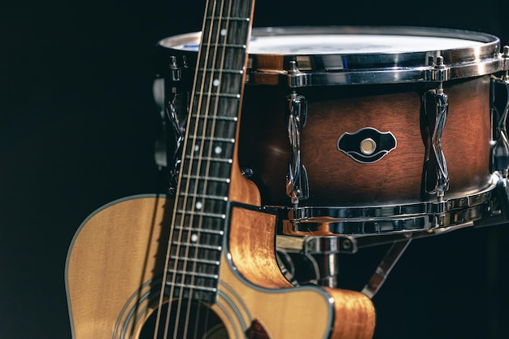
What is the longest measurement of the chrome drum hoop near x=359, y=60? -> I'd put the chrome drum hoop near x=359, y=60 at 0.36 m.
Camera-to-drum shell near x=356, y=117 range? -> Its depth is about 1.25 m.
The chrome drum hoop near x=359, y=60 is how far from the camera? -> About 1.24 m.
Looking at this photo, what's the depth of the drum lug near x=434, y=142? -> Its depth is about 1.27 m.
